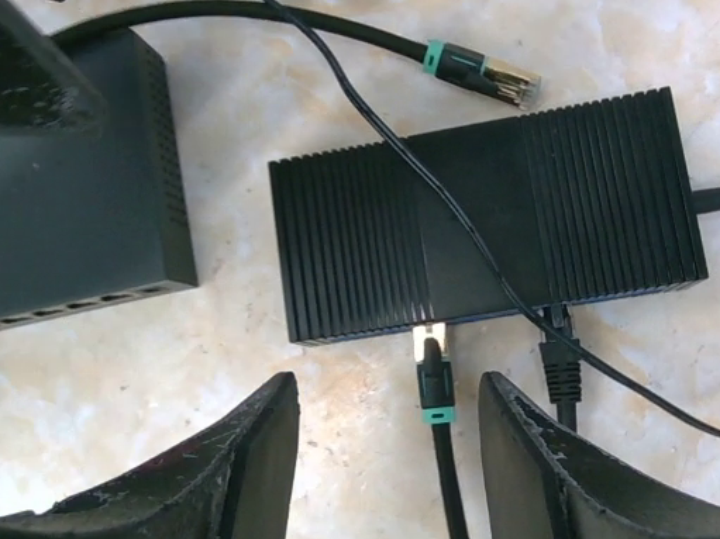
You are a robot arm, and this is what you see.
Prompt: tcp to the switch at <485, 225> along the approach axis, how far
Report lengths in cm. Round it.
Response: 7 centimeters.

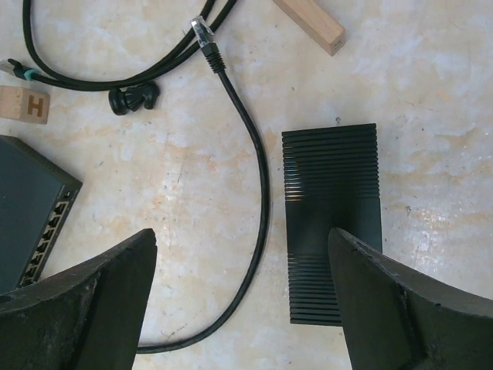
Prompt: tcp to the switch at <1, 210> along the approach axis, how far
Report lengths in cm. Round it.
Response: 11 centimeters.

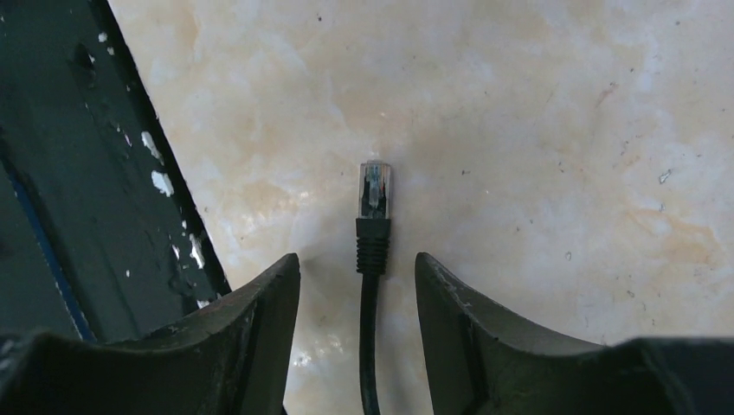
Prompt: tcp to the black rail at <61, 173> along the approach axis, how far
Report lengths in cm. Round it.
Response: 3 centimeters.

